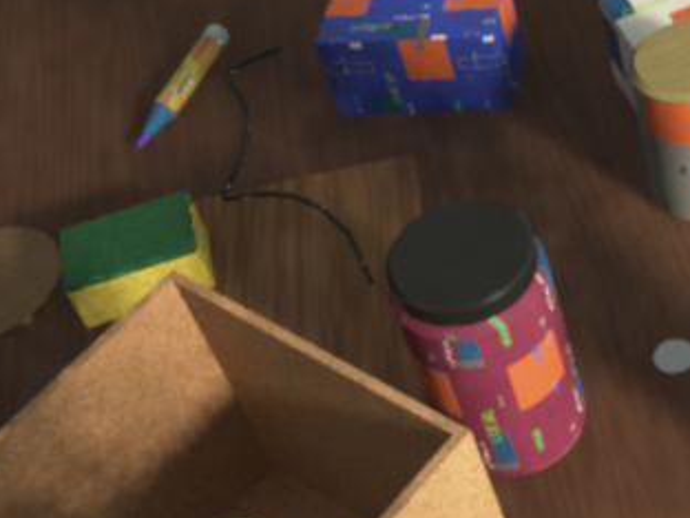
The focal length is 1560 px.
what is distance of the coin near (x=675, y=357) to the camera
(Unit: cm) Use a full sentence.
By my estimate, the coin near (x=675, y=357) is 90 centimeters from the camera.

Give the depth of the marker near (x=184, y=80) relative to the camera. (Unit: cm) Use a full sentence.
The distance between the lens and the marker near (x=184, y=80) is 117 centimeters.

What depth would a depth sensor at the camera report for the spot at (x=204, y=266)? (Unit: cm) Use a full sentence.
The camera sees the spot at (x=204, y=266) at a depth of 103 centimeters.

